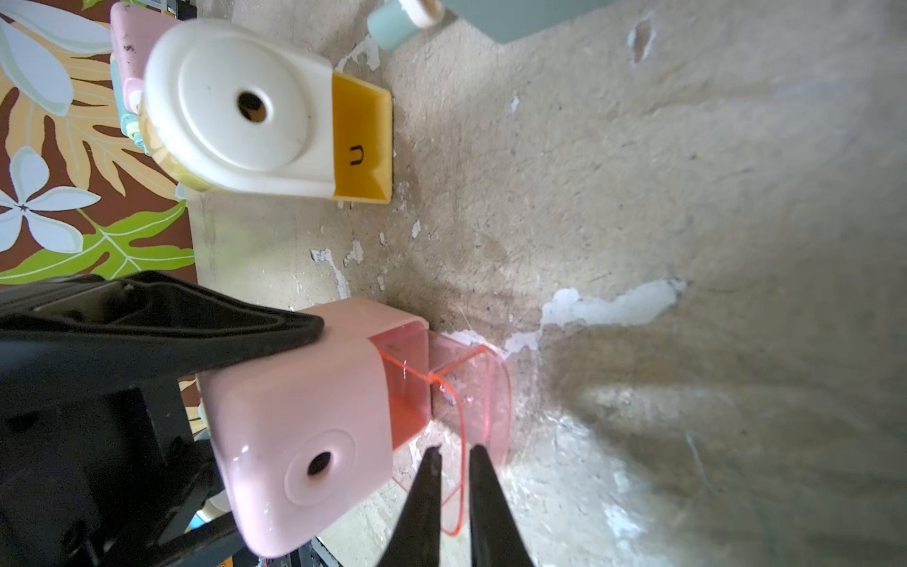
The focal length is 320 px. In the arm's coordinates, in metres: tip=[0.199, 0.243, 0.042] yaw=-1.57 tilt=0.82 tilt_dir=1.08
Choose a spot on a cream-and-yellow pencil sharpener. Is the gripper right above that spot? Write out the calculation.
Cream-and-yellow pencil sharpener: at (235, 107)
Where the gripper would land: (518, 418)
Error right in the picture: about -0.056 m
Error up in the picture: about 0.099 m
Picture right, in the arm's axes = (cos(yaw), sin(yaw)) = (cos(-1.57), sin(-1.57)) = (0.001, -1.000)
Picture up, in the arm's axes = (-sin(yaw), cos(yaw)) = (1.000, 0.001)
Move = error right * picture right + error up * picture up = -0.056 * (0.001, -1.000) + 0.099 * (1.000, 0.001) = (0.099, 0.056) m
New position = tip + move = (0.199, 0.243) + (0.099, 0.056) = (0.298, 0.299) m
Distance to move = sqrt(0.099^2 + 0.056^2) = 0.114 m
Lined up (within 0.02 m)? 0.114 >= 0.02, so no
